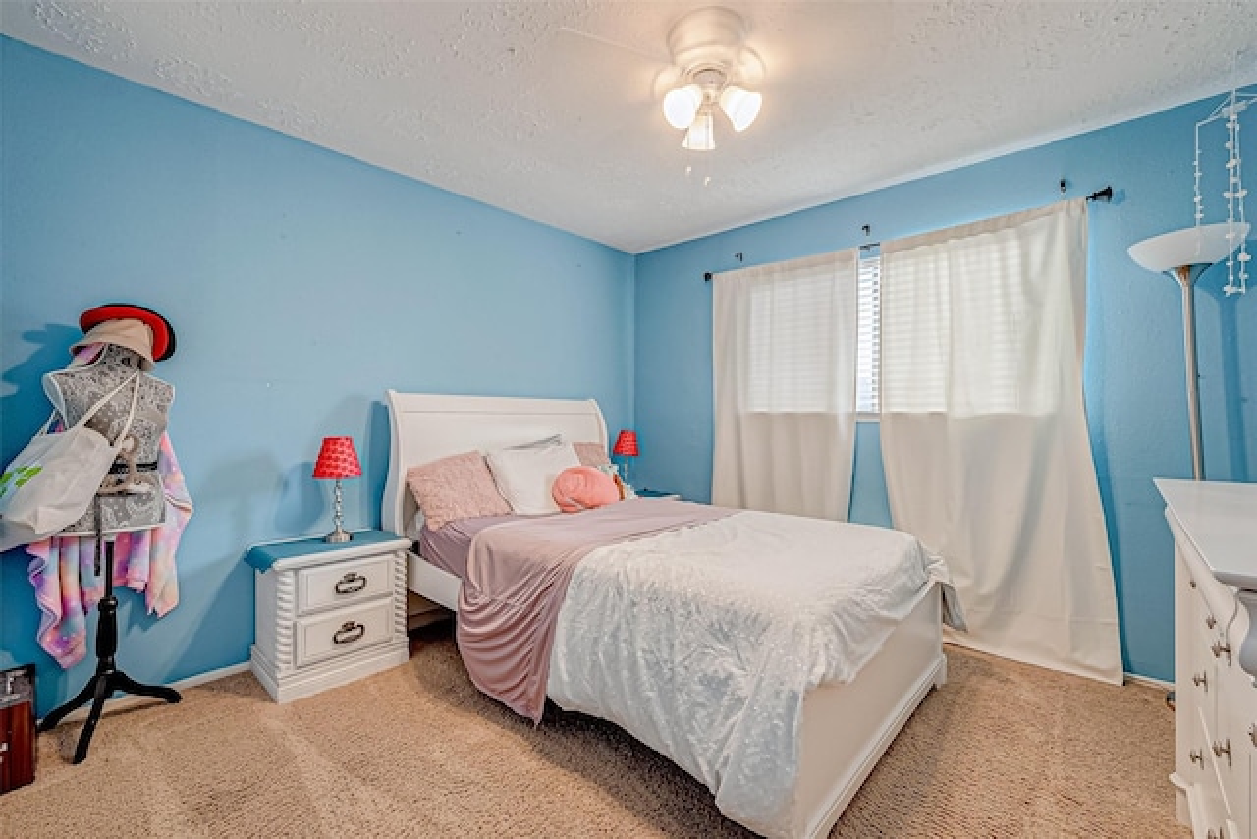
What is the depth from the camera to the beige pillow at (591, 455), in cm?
368.8
